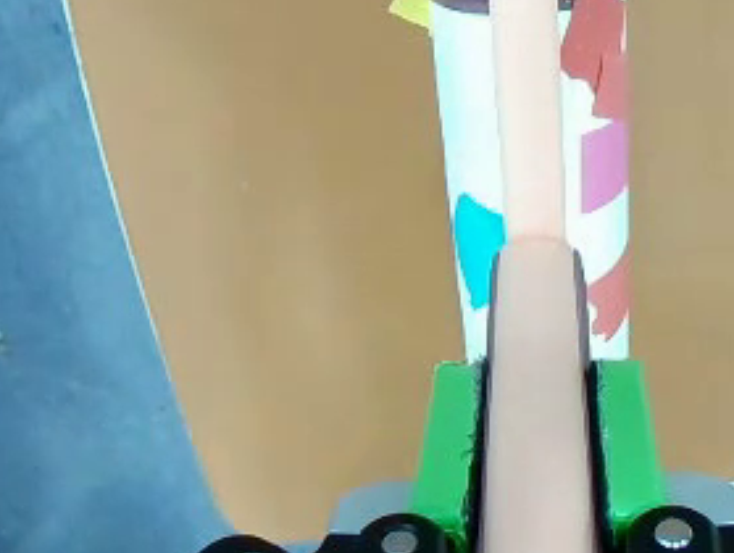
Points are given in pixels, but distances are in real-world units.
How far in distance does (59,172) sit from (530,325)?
1.316 metres

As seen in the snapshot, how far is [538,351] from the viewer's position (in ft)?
0.450

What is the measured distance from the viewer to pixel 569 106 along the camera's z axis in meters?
0.162

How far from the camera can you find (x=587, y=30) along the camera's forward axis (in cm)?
16.2

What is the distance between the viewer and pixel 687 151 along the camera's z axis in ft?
1.364

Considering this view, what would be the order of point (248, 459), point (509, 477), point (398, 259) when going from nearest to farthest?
point (509, 477) < point (398, 259) < point (248, 459)

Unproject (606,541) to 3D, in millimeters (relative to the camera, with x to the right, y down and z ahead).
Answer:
(29, 34, 114)

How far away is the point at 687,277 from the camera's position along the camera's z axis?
44.9 cm

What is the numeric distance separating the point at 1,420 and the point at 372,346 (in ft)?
4.369

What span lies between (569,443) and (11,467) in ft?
5.650

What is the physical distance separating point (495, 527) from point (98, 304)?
1.427 m

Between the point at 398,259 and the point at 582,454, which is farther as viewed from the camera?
the point at 398,259

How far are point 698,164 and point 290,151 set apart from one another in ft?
0.612

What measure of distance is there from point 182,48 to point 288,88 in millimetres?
49

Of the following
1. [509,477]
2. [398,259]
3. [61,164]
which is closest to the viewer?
[509,477]

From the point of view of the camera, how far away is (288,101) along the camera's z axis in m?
0.410

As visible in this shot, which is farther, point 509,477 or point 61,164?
point 61,164

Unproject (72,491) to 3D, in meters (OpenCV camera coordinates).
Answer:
(-0.548, 0.398, 1.685)

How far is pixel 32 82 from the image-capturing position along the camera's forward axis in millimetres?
1287

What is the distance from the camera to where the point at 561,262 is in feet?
0.495

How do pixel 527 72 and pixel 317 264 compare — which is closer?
pixel 527 72

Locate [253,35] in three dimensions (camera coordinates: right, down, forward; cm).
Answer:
(-5.0, -10.1, 39.6)

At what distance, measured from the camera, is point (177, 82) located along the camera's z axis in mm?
408
